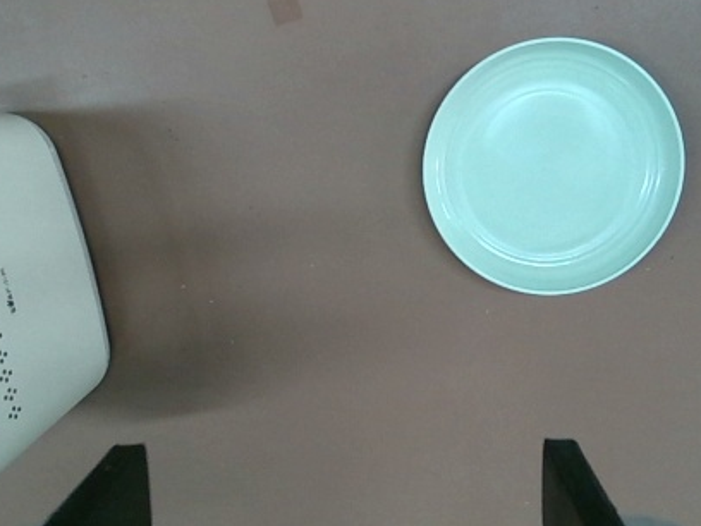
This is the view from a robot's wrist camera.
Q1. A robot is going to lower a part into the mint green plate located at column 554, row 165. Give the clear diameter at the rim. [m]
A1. 0.185

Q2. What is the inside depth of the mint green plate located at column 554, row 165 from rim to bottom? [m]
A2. 0.013

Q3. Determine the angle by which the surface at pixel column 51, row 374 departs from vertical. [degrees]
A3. 0

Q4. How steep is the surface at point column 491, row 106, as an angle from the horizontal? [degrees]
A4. 10

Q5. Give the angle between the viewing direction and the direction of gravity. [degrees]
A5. 17

